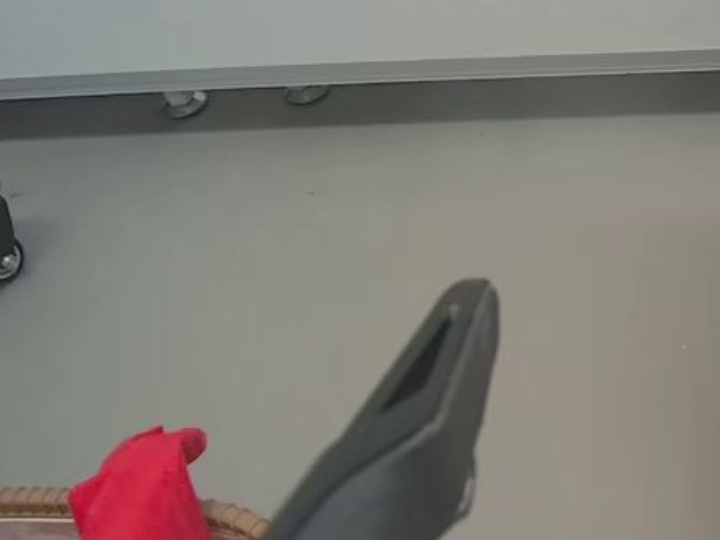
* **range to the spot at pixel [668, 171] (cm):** 59.7
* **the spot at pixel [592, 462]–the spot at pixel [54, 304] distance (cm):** 42.6
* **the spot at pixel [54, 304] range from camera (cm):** 68.8
